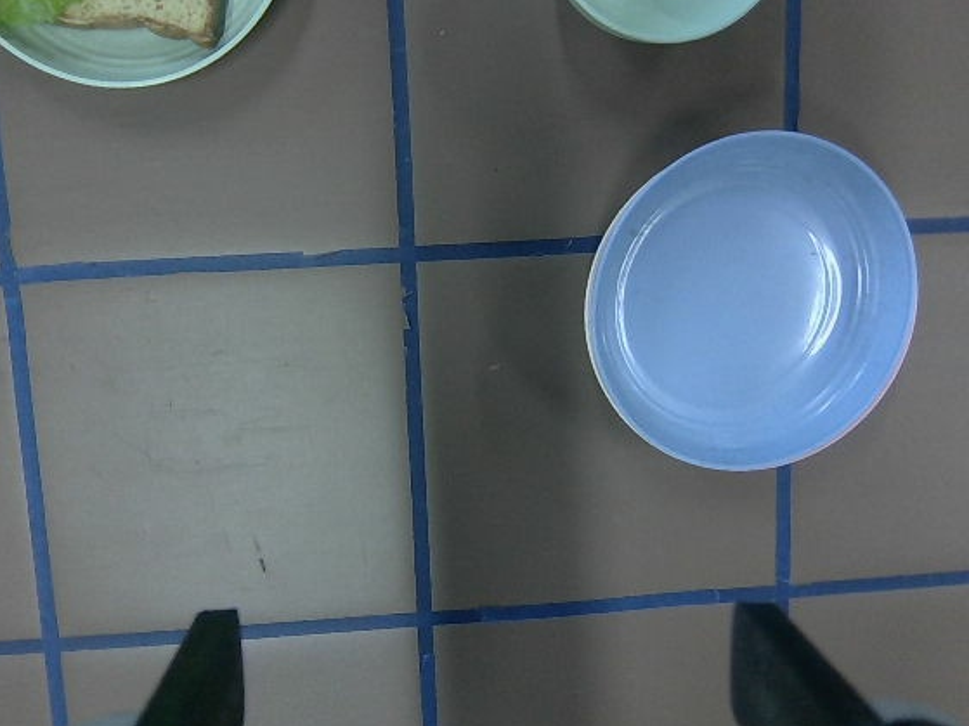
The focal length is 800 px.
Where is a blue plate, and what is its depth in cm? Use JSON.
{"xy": [754, 281], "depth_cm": 50.9}
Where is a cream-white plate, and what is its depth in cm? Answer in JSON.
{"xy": [89, 56], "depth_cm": 46.7}
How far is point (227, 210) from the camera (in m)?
0.491
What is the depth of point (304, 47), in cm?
48.2
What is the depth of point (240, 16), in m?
0.466
